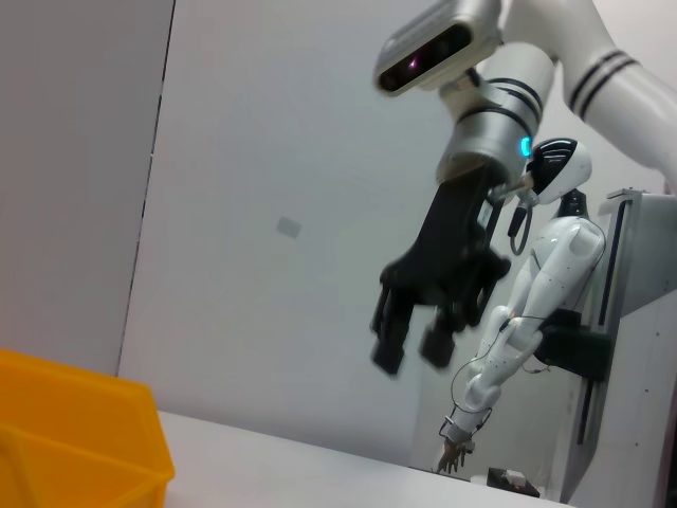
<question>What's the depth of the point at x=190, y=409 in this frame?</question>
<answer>About 85.7 centimetres</answer>
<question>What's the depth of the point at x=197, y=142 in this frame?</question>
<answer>About 84.9 centimetres</answer>
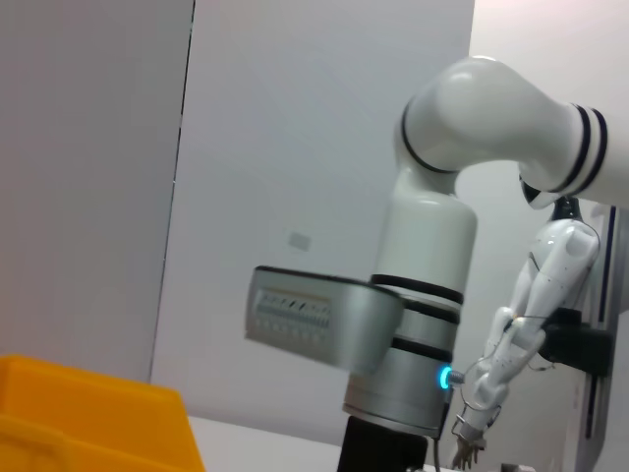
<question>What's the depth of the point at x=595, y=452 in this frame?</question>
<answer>About 185.6 centimetres</answer>
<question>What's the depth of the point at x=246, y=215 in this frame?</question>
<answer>About 86.4 centimetres</answer>
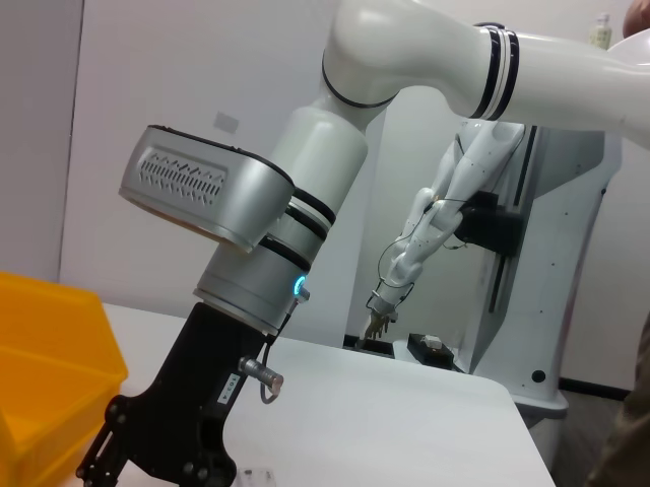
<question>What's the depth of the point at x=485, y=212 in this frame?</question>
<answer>About 195.3 centimetres</answer>
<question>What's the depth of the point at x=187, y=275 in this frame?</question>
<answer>About 84.8 centimetres</answer>
